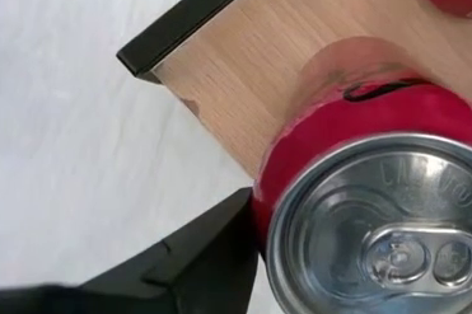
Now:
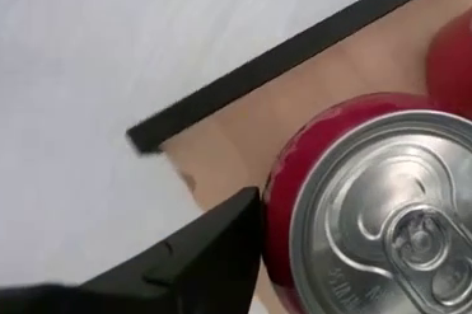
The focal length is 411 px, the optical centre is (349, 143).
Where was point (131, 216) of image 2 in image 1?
[145, 174]
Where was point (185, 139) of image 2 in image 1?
[178, 62]
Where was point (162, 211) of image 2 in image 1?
[174, 164]
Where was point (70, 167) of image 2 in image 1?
[76, 135]
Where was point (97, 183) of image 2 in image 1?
[105, 147]
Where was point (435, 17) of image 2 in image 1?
out of view
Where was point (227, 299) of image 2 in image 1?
on the gripper
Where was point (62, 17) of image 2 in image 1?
out of view
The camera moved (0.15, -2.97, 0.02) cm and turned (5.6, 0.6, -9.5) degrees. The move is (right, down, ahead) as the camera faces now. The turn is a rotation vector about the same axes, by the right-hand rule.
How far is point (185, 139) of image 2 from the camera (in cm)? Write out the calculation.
Same point in image 1: (178, 62)
Lens distortion: small
With the camera's turn undone = (178, 62) rotated by (-5.6, -0.6, 9.5) degrees = (188, 76)
Shift in y = 76 − 139 = -63 px
Pixels from centre = 76 − 143 = -67 px
Depth = (focal length × move down − pixels from centre × move ahead) ÷ shift = (411 × (-2.97) − (-67) × 0.02) ÷ (-63) = (-1220.67 − (-1.34)) ÷ (-63) = -1219.33 ÷ (-63) = 19.4 cm
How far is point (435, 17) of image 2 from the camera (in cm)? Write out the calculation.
Same point in image 1: out of view, so can't triangulate
Depth by eye ≈ 21.7 cm
